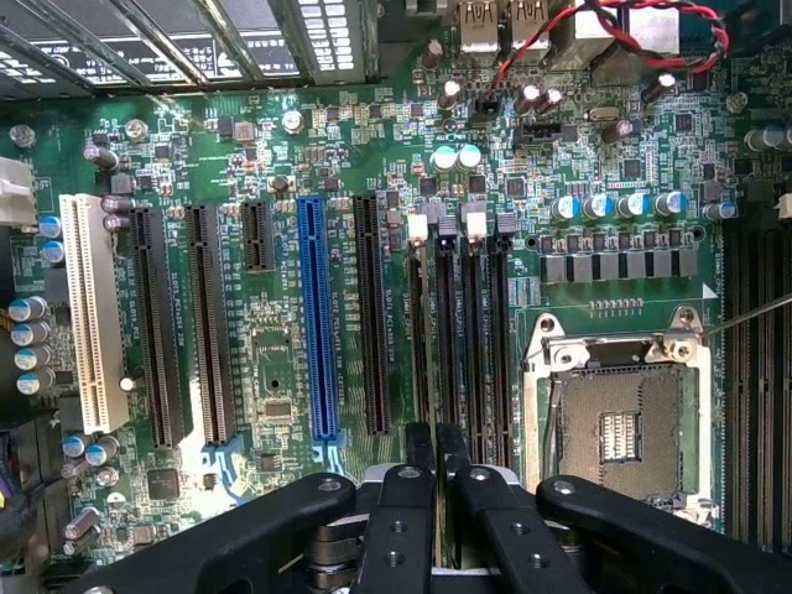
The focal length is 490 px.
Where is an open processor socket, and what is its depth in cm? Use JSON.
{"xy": [619, 422], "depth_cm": 19.4}
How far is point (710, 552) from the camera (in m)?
0.079
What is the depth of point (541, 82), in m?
0.184
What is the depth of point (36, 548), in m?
0.173
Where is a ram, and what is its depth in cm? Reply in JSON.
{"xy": [428, 371], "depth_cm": 19.0}
